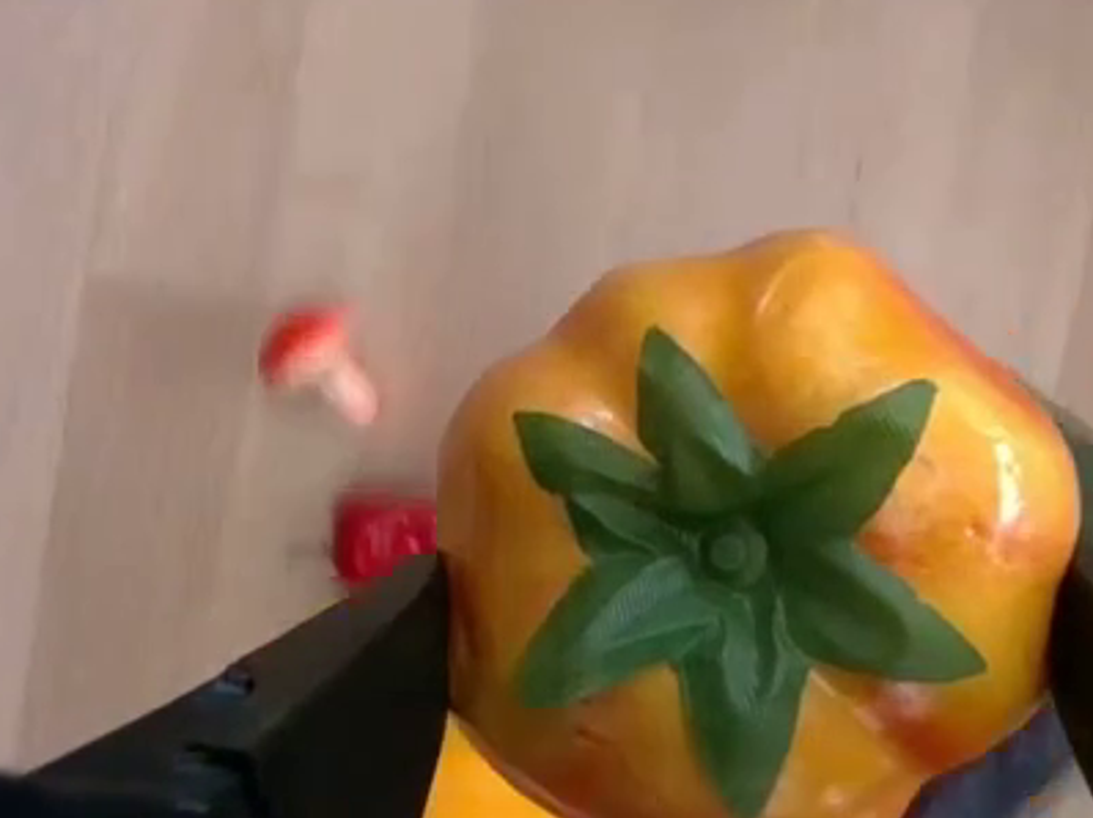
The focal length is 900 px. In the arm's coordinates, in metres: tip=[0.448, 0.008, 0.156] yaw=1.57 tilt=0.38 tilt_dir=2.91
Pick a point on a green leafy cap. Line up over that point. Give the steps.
Green leafy cap: at (753, 553)
Going straight down, the gripper lands at: (747, 608)
Gap right in the picture ≈ -0.002 m
Gap up in the picture ≈ 0.008 m
Picture right, in the arm's axes = (cos(yaw), sin(yaw)) = (cos(1.57), sin(1.57)) = (0.001, 1.000)
Picture up, in the arm's axes = (-sin(yaw), cos(yaw)) = (-1.000, 0.001)
Move = gap right * picture right + gap up * picture up = -0.002 * (0.001, 1.000) + 0.008 * (-1.000, 0.001) = (-0.008, -0.002) m
Target = tip + move = (0.448, 0.008) + (-0.008, -0.002) = (0.440, 0.006) m
Length of the move = sqrt((-0.008)^2 + (-0.002)^2) = 0.008 m
Already lined up (within 0.02 m)? 0.008 < 0.02, so yes
